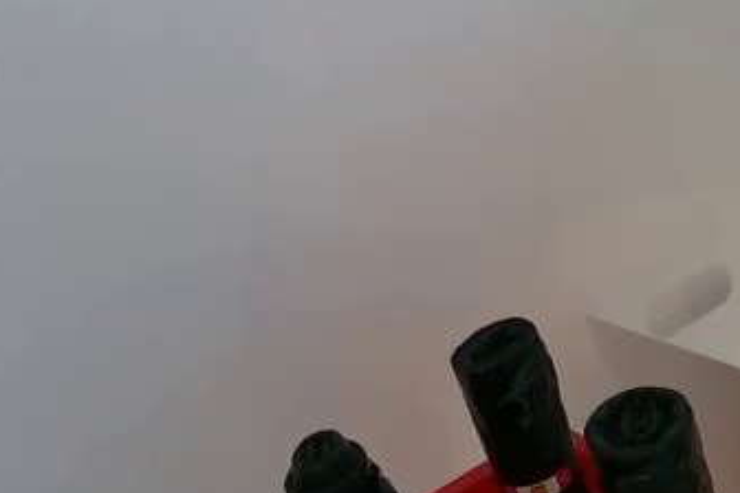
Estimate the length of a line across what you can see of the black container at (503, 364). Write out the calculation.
Actual size ≈ 3.7 cm
Opposite edges: (502, 483), (573, 455)
Apparent size = √((573 − 502)² + (483 − 455)²) = 76 px
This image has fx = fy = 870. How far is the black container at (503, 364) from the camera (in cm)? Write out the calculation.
Distance = focal length × actual size / apparent size = 870 × 3.7 / 76 = 42.4 cm
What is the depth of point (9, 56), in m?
0.422
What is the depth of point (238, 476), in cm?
51.5
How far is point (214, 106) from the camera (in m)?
0.473
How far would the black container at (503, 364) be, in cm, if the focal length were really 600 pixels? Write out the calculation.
Distance = focal length × actual size / apparent size = 600 × 3.7 / 76 = 29.2 cm
